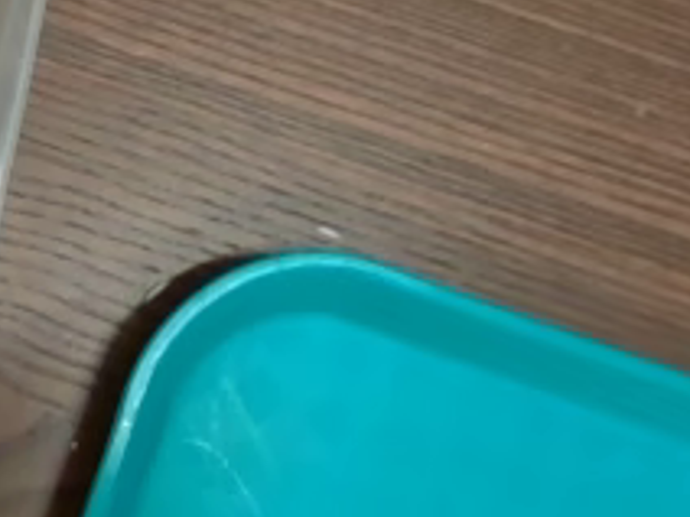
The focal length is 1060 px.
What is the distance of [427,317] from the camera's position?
0.270 m

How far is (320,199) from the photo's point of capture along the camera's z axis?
0.889 feet

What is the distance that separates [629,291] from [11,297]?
16.2 cm

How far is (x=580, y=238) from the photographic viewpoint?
11.75 inches

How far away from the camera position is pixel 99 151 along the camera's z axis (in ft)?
0.820

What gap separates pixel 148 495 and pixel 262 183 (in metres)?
0.081

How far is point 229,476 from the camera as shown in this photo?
0.841 ft

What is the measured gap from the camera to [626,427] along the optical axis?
297 millimetres

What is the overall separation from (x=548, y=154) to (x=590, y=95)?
2.0 cm

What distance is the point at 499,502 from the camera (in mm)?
283

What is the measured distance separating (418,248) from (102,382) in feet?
0.287

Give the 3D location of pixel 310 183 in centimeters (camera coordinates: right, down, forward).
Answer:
(-1.0, -1.9, 27.0)

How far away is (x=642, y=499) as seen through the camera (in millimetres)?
298

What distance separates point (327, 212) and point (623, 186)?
0.082 metres

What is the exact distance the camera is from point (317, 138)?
272mm

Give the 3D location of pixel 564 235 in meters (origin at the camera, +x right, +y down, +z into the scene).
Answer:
(0.054, -0.006, 0.296)

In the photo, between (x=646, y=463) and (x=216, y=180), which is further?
(x=646, y=463)

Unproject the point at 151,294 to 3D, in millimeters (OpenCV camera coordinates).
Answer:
(-47, 9, 253)

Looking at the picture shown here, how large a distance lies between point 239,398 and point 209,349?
0.046 ft
